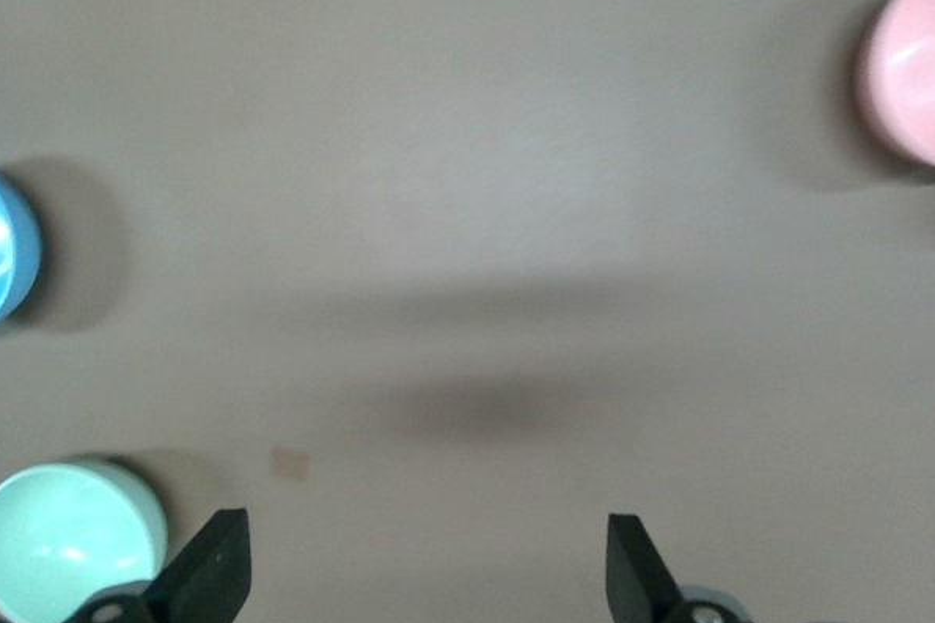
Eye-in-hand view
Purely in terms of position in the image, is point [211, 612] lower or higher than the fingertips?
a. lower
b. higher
a
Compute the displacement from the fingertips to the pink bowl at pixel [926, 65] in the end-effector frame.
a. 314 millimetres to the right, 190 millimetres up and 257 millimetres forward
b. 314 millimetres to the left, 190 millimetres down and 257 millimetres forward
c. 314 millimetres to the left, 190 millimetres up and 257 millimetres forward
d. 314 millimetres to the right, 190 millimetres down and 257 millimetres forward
a
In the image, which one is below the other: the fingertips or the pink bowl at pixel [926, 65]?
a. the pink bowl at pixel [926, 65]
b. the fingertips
b
